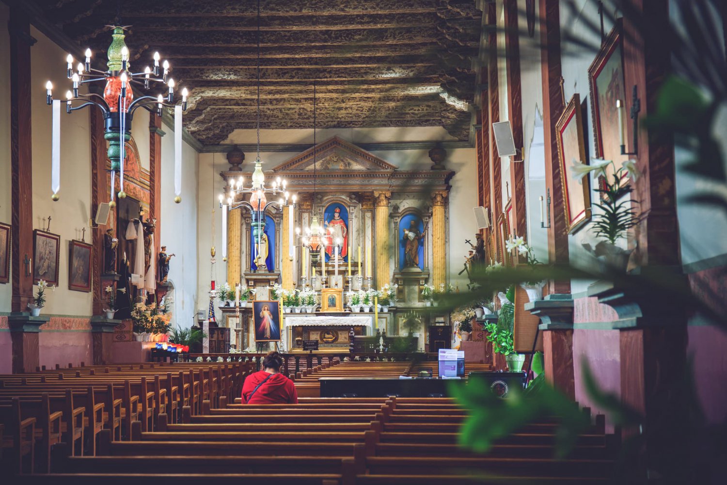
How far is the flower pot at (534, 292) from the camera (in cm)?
675.4
